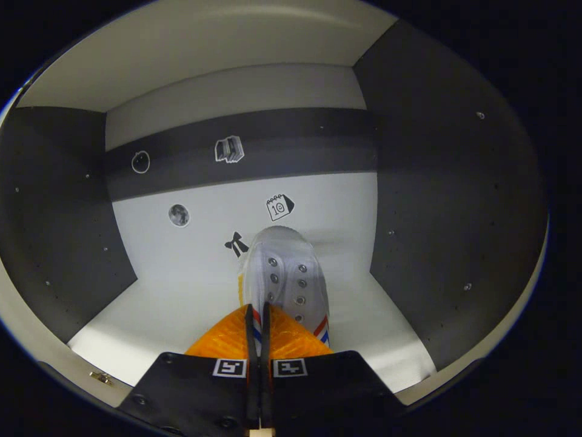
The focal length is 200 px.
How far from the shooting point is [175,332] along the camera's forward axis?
19.2 centimetres

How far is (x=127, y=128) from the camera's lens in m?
0.222

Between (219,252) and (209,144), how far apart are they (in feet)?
0.646

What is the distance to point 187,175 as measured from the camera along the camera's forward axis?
25.9 centimetres

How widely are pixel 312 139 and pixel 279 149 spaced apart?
52 mm

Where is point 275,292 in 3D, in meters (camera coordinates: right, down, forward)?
(-0.011, 0.067, 0.144)

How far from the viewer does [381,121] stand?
0.226 metres

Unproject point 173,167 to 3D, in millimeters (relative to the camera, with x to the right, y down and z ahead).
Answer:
(-179, -93, 253)

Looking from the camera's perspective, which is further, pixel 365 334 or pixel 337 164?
pixel 337 164

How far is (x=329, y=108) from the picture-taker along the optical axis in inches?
9.65

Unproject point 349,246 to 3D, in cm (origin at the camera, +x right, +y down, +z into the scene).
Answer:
(10.0, 5.2, 31.6)

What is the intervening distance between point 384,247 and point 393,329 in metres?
0.148

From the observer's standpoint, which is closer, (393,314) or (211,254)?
(393,314)

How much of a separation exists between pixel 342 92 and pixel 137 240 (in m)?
0.472

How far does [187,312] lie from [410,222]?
35.6 centimetres

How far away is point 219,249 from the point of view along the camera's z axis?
0.981 feet

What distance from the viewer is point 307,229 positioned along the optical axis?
29.9 cm

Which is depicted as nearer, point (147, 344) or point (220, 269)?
point (147, 344)

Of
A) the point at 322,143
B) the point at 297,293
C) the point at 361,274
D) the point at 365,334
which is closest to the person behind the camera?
the point at 297,293

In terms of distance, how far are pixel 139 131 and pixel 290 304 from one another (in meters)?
0.371

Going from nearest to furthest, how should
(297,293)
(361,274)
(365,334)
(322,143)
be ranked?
(297,293), (365,334), (322,143), (361,274)

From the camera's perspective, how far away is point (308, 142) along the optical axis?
10.24 inches

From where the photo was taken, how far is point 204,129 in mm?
240
